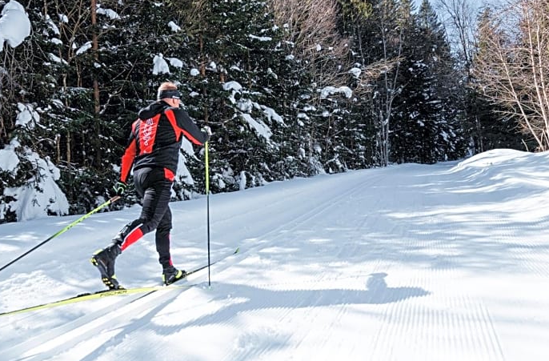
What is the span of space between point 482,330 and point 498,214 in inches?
144

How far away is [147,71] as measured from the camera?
946 centimetres

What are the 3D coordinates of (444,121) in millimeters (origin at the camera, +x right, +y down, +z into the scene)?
(16841, -5886, 35742)

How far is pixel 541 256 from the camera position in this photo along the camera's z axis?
319 centimetres

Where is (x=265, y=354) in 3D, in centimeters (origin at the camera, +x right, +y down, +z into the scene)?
(-5, 95, 195)

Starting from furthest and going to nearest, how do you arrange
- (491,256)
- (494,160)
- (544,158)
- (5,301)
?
(494,160) → (544,158) → (491,256) → (5,301)

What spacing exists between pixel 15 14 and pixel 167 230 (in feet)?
17.5

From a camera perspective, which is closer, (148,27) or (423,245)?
(423,245)

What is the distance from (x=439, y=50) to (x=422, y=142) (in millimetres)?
9214

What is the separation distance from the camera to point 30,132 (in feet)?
21.4

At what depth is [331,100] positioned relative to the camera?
20.6 meters

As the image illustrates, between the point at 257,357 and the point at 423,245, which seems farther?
the point at 423,245

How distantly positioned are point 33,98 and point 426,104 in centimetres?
3319

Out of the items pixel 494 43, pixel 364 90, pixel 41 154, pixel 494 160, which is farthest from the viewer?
pixel 364 90

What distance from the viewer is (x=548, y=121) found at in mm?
16806

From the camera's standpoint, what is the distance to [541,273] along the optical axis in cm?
281

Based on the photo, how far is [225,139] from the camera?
1261 cm

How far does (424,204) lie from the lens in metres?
6.50

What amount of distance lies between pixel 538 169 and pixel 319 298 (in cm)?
790

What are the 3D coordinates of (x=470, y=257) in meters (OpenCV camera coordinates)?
(1.82, 0.71, 3.36)

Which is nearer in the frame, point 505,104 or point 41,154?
point 41,154

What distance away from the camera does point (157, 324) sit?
238 cm

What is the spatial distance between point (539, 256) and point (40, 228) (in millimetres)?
5701
